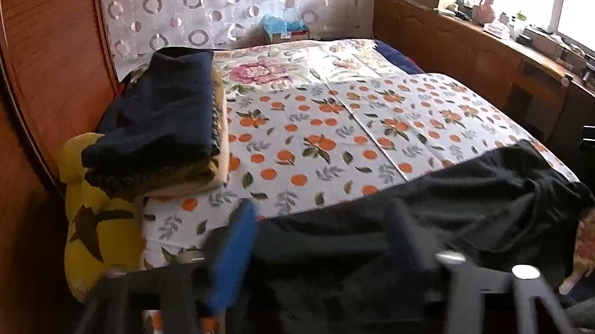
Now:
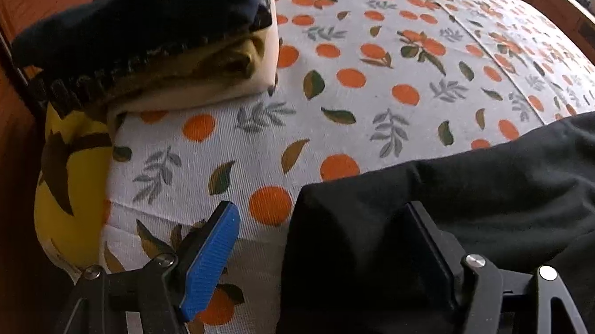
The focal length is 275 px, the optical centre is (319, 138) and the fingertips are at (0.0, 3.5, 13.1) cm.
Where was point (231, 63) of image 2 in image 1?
[203, 172]
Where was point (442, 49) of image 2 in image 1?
[333, 144]
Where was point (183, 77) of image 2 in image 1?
[180, 180]
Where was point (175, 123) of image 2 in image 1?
[177, 202]
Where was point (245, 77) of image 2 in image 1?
[211, 179]
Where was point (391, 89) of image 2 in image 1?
[290, 178]
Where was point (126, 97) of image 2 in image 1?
[148, 188]
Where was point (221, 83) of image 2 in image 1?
[199, 182]
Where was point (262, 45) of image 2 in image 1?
[218, 162]
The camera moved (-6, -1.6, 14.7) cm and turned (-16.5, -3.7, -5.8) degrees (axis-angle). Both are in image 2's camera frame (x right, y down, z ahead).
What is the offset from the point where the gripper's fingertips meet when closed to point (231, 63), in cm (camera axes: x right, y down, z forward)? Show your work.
Match in image 1: (203, 172)
Lens distortion: too large to triangulate
Estimated depth ≈ 14.2 cm
Right of the camera ≈ -4.9 cm
Down from the camera ≈ -4.1 cm
Offset = (right, down, depth) - fingertips = (-4.9, -4.1, 14.2) - (0.0, 3.5, 13.1) = (-4.9, -7.6, 1.1) cm
Is that point where the fingertips would close? no
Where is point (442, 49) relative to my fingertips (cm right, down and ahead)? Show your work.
Match in image 1: (333, 144)
Lens distortion: too large to triangulate
Estimated depth ≈ 21.4 cm
Right of the camera ≈ 10.7 cm
Down from the camera ≈ -7.9 cm
Offset = (right, down, depth) - fingertips = (10.7, -7.9, 21.4) - (0.0, 3.5, 13.1) = (10.7, -11.4, 8.3) cm
Is that point where the fingertips would close? no
